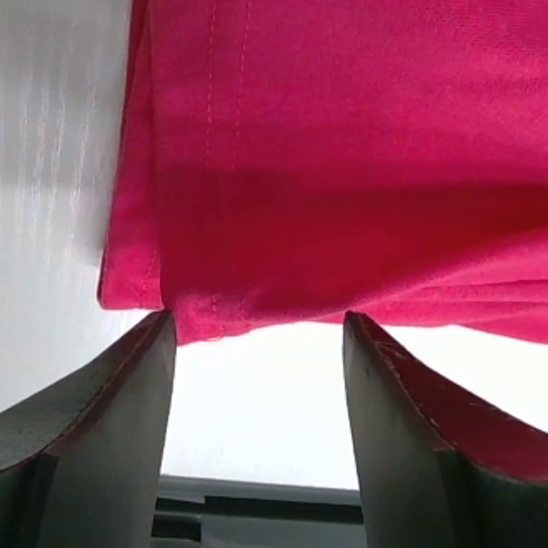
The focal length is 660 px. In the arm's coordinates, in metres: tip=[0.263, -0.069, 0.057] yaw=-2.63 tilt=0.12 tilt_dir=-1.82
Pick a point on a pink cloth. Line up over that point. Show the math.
Pink cloth: pixel (453, 80)
Spot straight below the gripper: (252, 272)
Gap right in the image ≈ 0.043 m
Gap up in the image ≈ 0.046 m
Image right, in the arm's axes = (cos(yaw), sin(yaw)) = (cos(-2.63), sin(-2.63)) = (-0.872, -0.490)
Image up, in the arm's axes = (-sin(yaw), cos(yaw)) = (0.490, -0.872)
Move = gap right · image right + gap up · image up = 0.043 · (-0.872, -0.490) + 0.046 · (0.490, -0.872) = (-0.015, -0.061) m
Goal = tip + move = (0.263, -0.069) + (-0.015, -0.061) = (0.248, -0.130) m
Distance to move = √((-0.015)² + (-0.061)²) = 0.063 m
Lined up already (within 0.02 m)? 0.063 ≥ 0.02, so no
